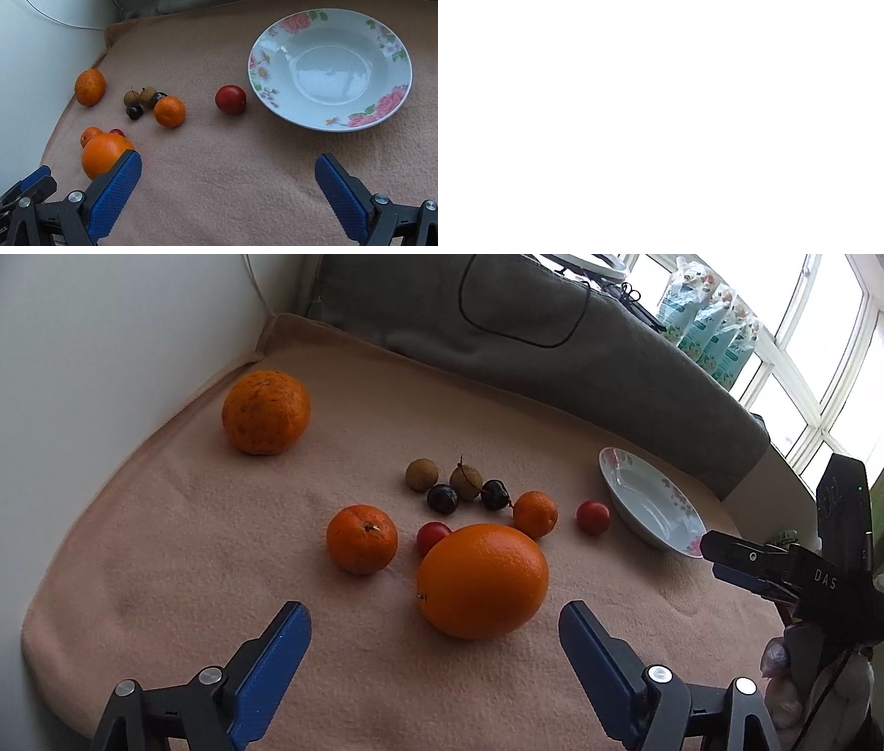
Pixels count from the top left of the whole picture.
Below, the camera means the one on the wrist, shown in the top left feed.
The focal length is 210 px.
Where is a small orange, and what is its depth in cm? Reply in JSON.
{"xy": [170, 111], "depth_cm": 22.9}
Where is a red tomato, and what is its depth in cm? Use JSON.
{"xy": [230, 98], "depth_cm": 21.5}
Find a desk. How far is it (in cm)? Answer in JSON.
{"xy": [225, 218], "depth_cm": 15.6}
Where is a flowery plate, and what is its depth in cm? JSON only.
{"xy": [391, 100], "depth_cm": 14.3}
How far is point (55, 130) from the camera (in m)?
0.341
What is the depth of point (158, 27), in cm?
42.5
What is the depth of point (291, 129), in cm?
19.1
